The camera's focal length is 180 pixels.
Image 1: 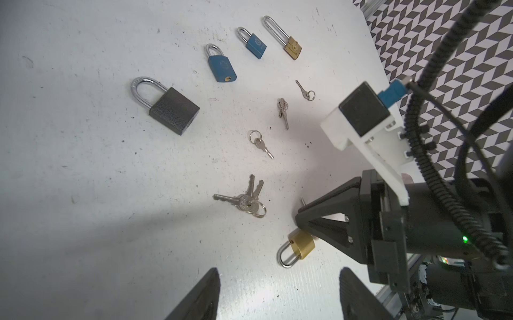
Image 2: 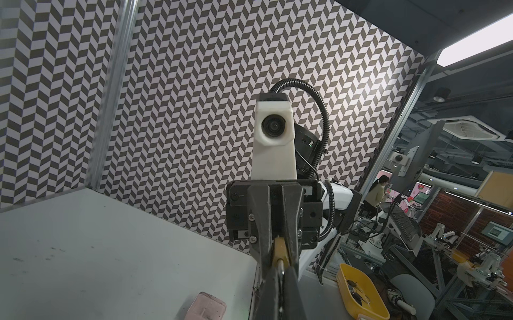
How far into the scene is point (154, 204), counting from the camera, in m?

Approx. 0.75 m.

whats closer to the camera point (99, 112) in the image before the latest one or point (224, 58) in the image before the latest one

Point (99, 112) in the image before the latest one.

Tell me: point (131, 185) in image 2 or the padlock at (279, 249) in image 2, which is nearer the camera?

The padlock at (279, 249) in image 2.

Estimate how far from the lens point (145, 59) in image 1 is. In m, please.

Approx. 0.17 m.

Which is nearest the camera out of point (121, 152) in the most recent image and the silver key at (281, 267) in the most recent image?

The silver key at (281, 267) in the most recent image.

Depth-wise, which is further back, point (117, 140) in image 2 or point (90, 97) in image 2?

Point (117, 140) in image 2.

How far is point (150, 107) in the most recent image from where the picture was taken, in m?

Approx. 0.67 m.

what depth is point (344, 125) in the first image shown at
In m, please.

Approx. 0.15 m.

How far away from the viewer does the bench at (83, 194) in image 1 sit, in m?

Approx. 0.12 m.

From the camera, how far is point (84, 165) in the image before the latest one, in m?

Approx. 0.12 m.

